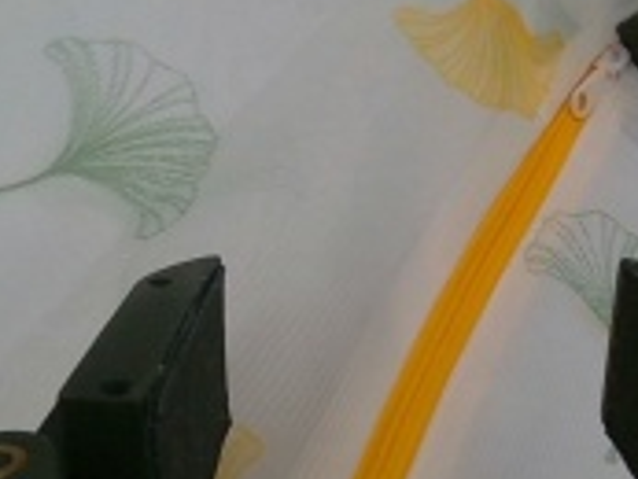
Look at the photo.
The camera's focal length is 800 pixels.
Compare the depth of point (355, 204) and point (625, 64). Which is farther? point (625, 64)
depth of the orange zipper seen at (425, 366) 0.166 meters
Tell me the distance between the camera and point (370, 182). 0.182 meters
How far is point (403, 432) from where the picture was taken? 0.158 meters
What's the distance between point (355, 204) and point (57, 263)? 0.064 meters
What's the depth of point (1, 46) in this frame? 0.169 meters
From the camera's point of view, is point (57, 263) more than 0.1 meters away? Answer yes or no. yes
Estimate the camera's range to point (355, 447). 0.154 meters
